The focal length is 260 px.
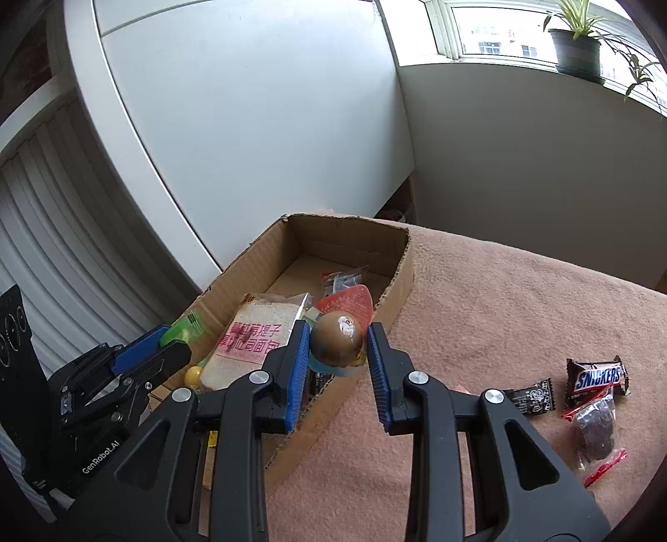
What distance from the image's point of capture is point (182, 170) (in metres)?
0.242

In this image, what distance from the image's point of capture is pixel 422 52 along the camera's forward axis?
58.1 cm

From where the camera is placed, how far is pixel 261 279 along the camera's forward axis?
294mm

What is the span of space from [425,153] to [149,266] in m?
0.722

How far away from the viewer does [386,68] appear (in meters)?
0.491

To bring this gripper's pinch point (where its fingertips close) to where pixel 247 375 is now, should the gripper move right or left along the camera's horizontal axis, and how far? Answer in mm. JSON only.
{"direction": "left", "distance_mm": 30}

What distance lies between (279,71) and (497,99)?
0.498 meters

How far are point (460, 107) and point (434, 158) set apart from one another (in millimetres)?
182

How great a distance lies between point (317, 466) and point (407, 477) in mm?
67

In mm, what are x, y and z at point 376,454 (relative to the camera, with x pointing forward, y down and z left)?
(145, 137, -30)

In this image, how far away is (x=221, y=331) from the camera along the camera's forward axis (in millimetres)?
260

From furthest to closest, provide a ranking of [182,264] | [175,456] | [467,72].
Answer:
[467,72], [182,264], [175,456]

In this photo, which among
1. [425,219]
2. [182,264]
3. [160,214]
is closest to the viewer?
[160,214]

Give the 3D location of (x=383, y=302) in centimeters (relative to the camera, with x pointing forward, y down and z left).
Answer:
(17.3, 2.7, -3.4)

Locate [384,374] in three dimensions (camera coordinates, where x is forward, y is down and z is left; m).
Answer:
(0.082, 0.038, -0.017)

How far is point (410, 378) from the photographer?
76 millimetres

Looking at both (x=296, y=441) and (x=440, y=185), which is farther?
(x=440, y=185)

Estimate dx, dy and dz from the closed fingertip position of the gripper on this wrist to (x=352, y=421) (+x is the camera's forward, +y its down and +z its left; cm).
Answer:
(4.1, 8.5, -1.2)

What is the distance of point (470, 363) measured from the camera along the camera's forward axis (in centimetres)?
17.7

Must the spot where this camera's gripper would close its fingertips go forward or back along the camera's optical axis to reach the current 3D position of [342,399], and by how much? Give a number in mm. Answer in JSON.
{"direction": "forward", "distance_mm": 44}

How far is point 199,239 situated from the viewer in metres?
0.285

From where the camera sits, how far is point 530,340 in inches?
6.58

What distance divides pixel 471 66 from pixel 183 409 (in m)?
0.715

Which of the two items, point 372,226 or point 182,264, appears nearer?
point 372,226

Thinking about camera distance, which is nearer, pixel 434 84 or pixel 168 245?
pixel 168 245

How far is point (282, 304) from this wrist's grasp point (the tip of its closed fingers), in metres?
0.104

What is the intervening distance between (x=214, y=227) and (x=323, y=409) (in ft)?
0.820
